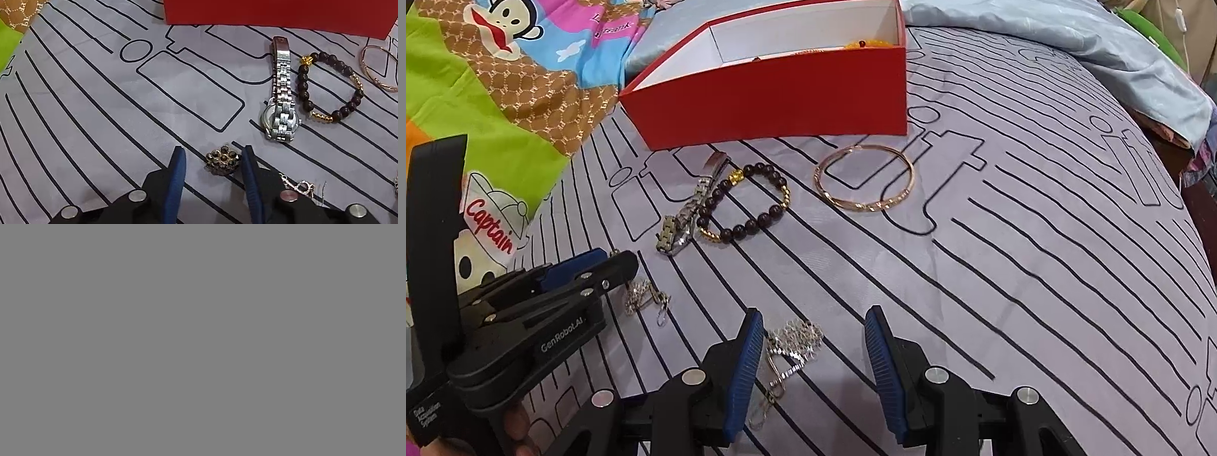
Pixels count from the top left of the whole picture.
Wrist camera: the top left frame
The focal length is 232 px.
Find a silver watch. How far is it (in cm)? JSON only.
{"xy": [282, 95], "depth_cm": 14.8}
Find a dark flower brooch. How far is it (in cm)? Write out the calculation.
Pixel: (223, 164)
Opposite edges: (216, 149), (228, 175)
Apparent size = √((228 - 216)² + (175 - 149)²) = 29 px
Actual size ≈ 1.6 cm
Depth = focal length · actual size / apparent size = 232 · 1.6 / 29 = 12.8 cm
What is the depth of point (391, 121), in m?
0.141
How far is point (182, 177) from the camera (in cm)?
11.0
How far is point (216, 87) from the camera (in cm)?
15.5
